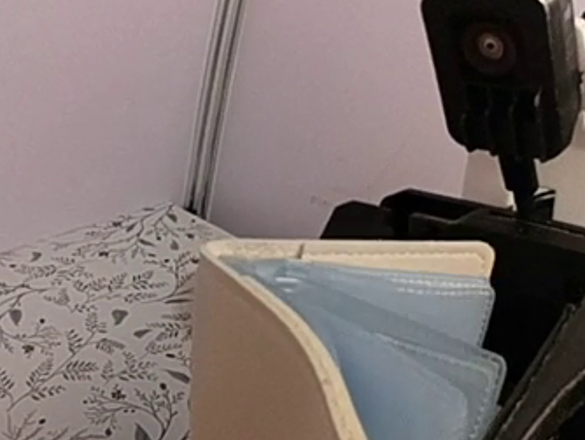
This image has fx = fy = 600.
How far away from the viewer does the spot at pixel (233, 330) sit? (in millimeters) 111 mm
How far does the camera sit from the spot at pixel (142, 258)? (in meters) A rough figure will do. 0.78 m
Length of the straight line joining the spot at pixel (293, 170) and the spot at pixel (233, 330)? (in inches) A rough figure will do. 31 in
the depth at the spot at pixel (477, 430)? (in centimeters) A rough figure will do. 11 cm
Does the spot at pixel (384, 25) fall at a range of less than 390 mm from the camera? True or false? false
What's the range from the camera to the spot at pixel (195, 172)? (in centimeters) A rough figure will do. 97 cm
